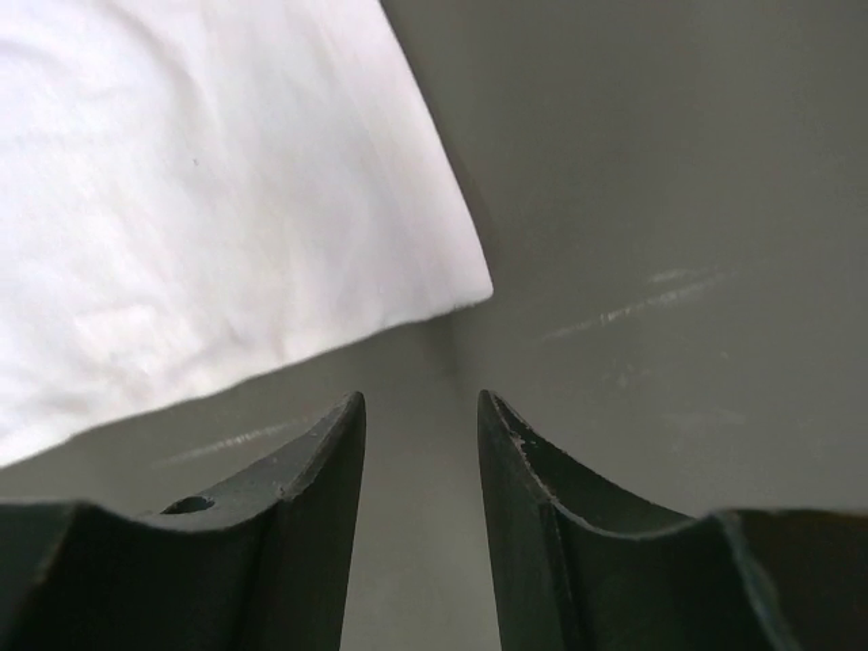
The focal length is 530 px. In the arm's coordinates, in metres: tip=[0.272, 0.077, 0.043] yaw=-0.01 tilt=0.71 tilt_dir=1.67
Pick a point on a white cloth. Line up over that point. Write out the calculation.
White cloth: at (231, 197)
Spot straight below the gripper: (430, 373)
Error right in the picture ≈ -0.064 m
Error up in the picture ≈ 0.058 m
Picture right, in the arm's axes = (cos(yaw), sin(yaw)) = (cos(-0.01), sin(-0.01)) = (1.000, -0.010)
Picture up, in the arm's axes = (-sin(yaw), cos(yaw)) = (0.010, 1.000)
Move = error right × picture right + error up × picture up = -0.064 × (1.000, -0.010) + 0.058 × (0.010, 1.000) = (-0.063, 0.059) m
New position = tip + move = (0.272, 0.077) + (-0.063, 0.059) = (0.209, 0.136) m
Length of the move = √((-0.063)² + 0.059²) = 0.086 m
Lined up to begin with (within 0.02 m)? 0.086 ≥ 0.02, so no
